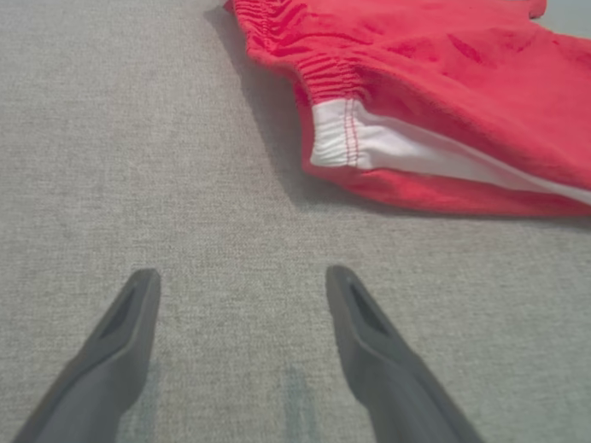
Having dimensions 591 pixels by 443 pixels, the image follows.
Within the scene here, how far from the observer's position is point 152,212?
0.15 metres

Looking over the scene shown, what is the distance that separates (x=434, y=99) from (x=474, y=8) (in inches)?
9.05

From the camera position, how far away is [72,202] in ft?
0.48

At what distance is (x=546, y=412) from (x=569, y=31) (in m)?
0.34

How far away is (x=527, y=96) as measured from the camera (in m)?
0.24

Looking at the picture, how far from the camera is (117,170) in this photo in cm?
16.2

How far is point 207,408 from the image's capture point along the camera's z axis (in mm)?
117

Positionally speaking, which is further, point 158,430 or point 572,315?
point 572,315

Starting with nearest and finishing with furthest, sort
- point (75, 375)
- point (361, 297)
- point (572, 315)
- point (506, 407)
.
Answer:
point (75, 375), point (361, 297), point (506, 407), point (572, 315)

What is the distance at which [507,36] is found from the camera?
0.894ft

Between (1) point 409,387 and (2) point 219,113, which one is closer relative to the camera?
(1) point 409,387

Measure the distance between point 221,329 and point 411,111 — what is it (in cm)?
10.0

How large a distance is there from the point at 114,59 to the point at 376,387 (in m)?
0.21

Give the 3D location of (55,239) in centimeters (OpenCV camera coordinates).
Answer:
(-8.4, 0.6, 13.7)

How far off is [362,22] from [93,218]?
7.12 inches

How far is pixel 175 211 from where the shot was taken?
155 millimetres

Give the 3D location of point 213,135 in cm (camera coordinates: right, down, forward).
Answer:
(-3.7, -3.8, 18.7)

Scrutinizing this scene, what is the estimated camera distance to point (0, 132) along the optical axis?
0.536ft

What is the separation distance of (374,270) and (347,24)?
0.14 metres

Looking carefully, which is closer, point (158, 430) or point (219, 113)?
point (158, 430)

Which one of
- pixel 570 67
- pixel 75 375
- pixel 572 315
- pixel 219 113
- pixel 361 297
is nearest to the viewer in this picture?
pixel 75 375

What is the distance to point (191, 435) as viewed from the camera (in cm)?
11.2

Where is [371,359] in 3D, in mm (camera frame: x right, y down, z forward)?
(14, 25, 77)
